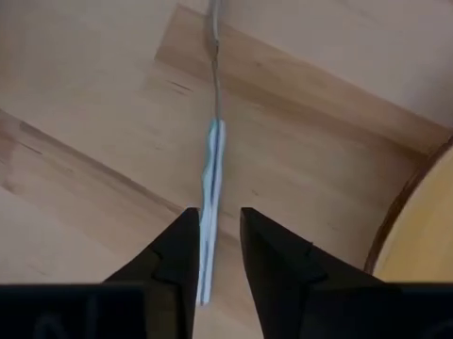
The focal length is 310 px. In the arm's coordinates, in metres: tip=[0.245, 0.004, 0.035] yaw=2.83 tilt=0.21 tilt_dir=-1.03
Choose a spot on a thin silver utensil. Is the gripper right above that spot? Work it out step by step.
Thin silver utensil: at (211, 179)
Where the gripper would land: (229, 186)
Error right in the picture ≈ -0.010 m
Error up in the picture ≈ 0.004 m
Picture right, in the arm's axes = (cos(yaw), sin(yaw)) = (cos(2.83), sin(2.83)) = (-0.952, 0.307)
Picture up, in the arm's axes = (-sin(yaw), cos(yaw)) = (-0.307, -0.952)
Move = error right × picture right + error up × picture up = -0.010 × (-0.952, 0.307) + 0.004 × (-0.307, -0.952) = (0.008, -0.007) m
Goal = tip + move = (0.245, 0.004) + (0.008, -0.007) = (0.253, -0.003) m
Distance to move = √(0.008² + (-0.007)²) = 0.011 m
Lined up (within 0.02 m)? 0.011 < 0.02, so yes
